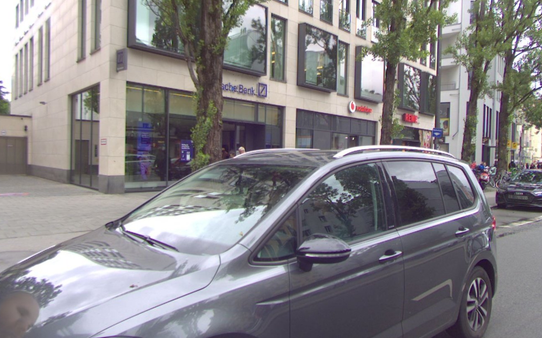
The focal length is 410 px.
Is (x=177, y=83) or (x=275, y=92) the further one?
(x=275, y=92)

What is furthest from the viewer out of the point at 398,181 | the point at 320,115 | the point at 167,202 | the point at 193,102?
the point at 320,115

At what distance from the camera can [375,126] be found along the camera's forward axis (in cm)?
2803

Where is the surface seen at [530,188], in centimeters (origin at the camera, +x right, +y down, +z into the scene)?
(880, 65, 1425)

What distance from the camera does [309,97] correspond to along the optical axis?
22425 mm

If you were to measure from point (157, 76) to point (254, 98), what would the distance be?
5.20 m

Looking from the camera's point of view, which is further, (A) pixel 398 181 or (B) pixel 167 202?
(B) pixel 167 202

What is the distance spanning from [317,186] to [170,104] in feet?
51.5

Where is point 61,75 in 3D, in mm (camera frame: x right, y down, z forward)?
(-9897, -4260, 19273)

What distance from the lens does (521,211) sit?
13629 mm

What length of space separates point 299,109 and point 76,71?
10.9 meters

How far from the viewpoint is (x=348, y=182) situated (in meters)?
3.21

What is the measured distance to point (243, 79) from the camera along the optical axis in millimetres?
18780

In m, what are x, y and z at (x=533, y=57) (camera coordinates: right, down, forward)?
(16.16, -6.63, 25.76)

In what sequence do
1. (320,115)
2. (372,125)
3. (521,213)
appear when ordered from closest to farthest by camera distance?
(521,213) → (320,115) → (372,125)

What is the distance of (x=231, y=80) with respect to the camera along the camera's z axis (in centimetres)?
1827

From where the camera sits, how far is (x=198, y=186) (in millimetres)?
3494

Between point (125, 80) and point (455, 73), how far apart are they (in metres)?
40.1

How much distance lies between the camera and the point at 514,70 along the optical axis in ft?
85.1

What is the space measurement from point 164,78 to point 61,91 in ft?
22.1

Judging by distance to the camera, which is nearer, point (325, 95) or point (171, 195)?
point (171, 195)

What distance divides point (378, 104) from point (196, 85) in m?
19.6

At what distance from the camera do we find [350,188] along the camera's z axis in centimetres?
303
